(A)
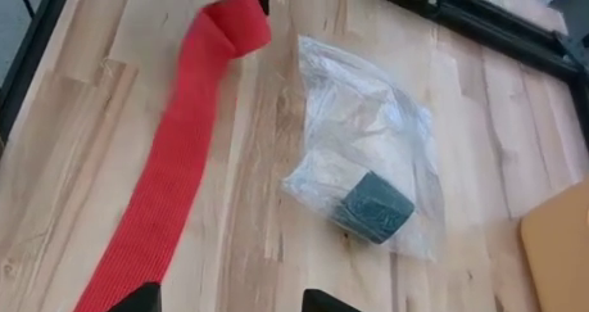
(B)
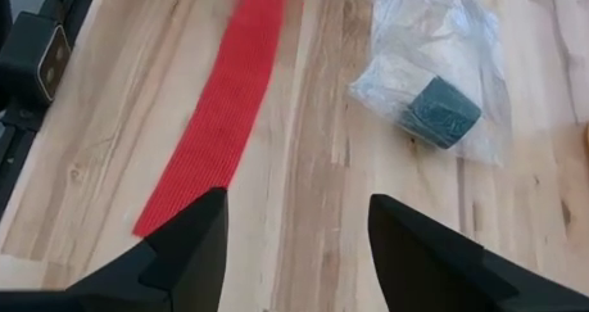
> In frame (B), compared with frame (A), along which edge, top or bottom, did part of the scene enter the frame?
bottom
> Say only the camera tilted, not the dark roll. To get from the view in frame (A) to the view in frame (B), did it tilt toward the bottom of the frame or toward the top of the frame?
toward the bottom of the frame
